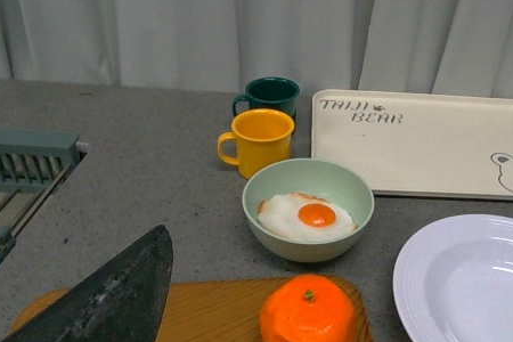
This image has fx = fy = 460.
<question>Euclidean distance, fingertips → the plate at (x=474, y=290)?</question>
<answer>About 381 mm straight-line.</answer>
<question>How much should the claw move across and up or down to aim at the orange?</question>
<answer>Approximately 15 mm to the left and 196 mm down.</answer>
<question>In the direction the gripper is pointing, how far off is the orange?</question>
<answer>Roughly 143 mm ahead of the tips.</answer>
